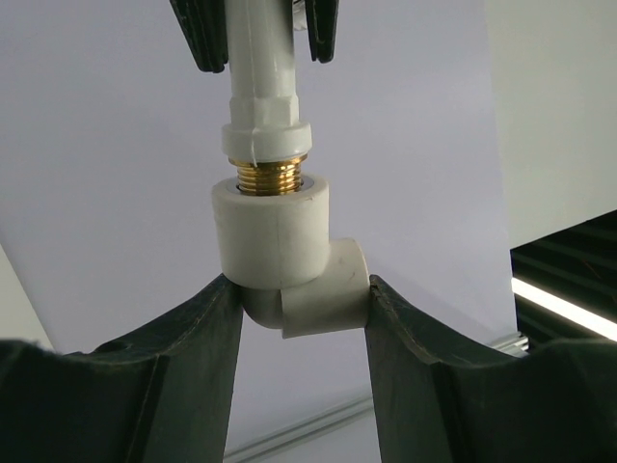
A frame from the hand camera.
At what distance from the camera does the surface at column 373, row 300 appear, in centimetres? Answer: I'd estimate 11 centimetres.
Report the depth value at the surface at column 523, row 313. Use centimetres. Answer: It's 287 centimetres away.
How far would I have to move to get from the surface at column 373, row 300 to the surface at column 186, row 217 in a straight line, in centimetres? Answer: Estimated: 58 centimetres.
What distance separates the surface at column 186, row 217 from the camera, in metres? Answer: Around 0.64 metres.
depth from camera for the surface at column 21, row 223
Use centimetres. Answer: Somewhere near 58 centimetres.
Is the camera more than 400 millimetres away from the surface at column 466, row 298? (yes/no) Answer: yes
